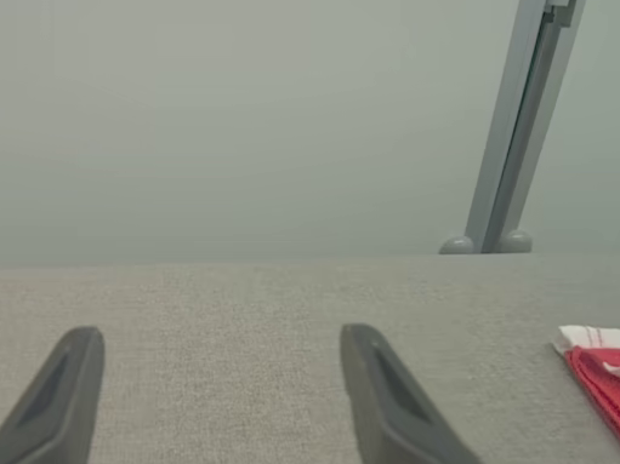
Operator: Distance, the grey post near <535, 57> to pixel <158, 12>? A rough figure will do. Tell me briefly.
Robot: approx 388 mm
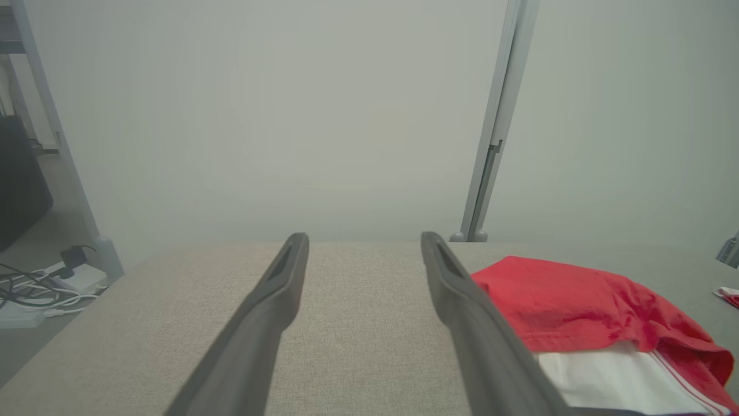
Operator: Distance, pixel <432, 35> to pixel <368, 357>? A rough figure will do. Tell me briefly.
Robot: approx 636 mm
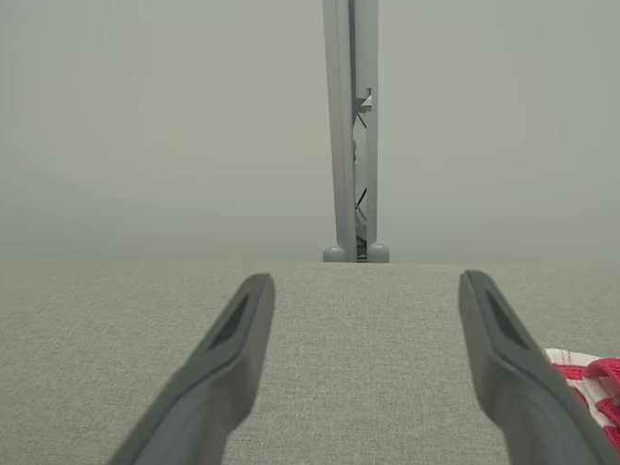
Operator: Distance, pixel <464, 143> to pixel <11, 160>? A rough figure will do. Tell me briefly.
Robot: approx 738 mm
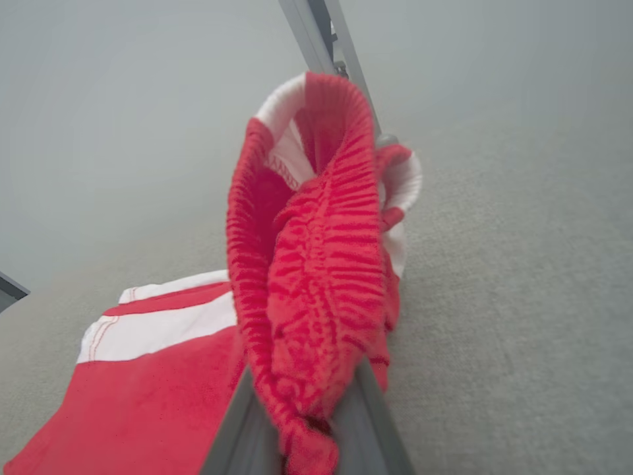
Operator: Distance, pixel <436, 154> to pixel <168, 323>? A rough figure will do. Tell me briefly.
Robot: approx 229 mm
